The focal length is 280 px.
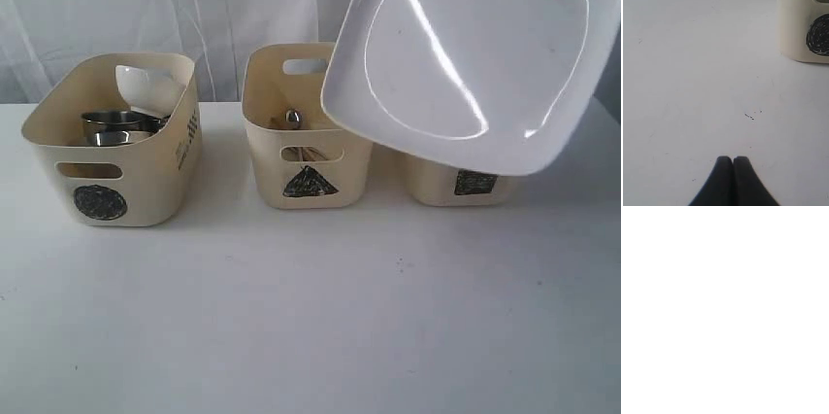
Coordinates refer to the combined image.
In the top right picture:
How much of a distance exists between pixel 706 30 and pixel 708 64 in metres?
0.103

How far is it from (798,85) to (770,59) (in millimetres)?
70

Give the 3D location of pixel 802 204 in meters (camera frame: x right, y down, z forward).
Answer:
(0.069, 0.091, 0.251)

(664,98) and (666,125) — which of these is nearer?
(666,125)

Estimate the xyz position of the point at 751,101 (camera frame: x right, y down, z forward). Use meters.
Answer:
(0.033, -0.003, 0.352)

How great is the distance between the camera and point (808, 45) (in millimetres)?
379

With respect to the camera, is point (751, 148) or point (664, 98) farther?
point (664, 98)

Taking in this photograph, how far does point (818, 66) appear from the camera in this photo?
0.399 m

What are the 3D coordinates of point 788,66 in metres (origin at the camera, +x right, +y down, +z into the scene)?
(0.090, -0.053, 0.403)

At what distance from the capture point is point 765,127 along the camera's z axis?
1.049 ft

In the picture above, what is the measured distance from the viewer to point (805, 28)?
361 mm

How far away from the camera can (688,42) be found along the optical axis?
46.3 centimetres

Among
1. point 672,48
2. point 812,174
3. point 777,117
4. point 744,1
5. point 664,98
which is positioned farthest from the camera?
point 744,1

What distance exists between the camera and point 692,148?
0.989ft

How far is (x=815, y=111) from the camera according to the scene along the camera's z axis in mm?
335

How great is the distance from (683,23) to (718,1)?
11.3cm

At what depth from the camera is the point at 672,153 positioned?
29.9 centimetres

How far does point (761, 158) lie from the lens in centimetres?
28.9

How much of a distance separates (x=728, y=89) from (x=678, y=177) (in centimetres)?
14.1

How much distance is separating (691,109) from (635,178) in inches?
4.15

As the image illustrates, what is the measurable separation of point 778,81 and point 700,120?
122mm

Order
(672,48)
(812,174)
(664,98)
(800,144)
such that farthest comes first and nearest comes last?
(672,48) > (664,98) > (800,144) > (812,174)

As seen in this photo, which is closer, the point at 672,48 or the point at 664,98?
the point at 664,98
